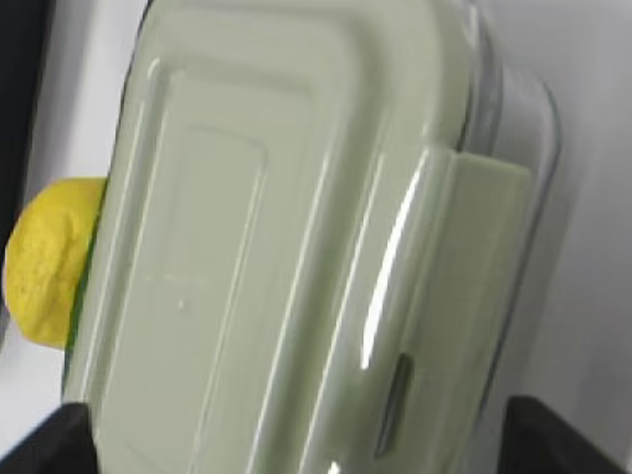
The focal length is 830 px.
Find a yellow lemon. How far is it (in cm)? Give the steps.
Location: (51, 235)
Edge pixels: (26, 336), (65, 180)
Apparent size = sqrt((65 - 26)^2 + (336 - 180)^2) = 161 px
True size: about 5.7 cm
Depth = focal length * true size / apparent size = 830 * 5.7 / 161 = 29.4 cm
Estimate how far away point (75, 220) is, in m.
0.27
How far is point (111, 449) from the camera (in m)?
0.20
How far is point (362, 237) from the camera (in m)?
0.14
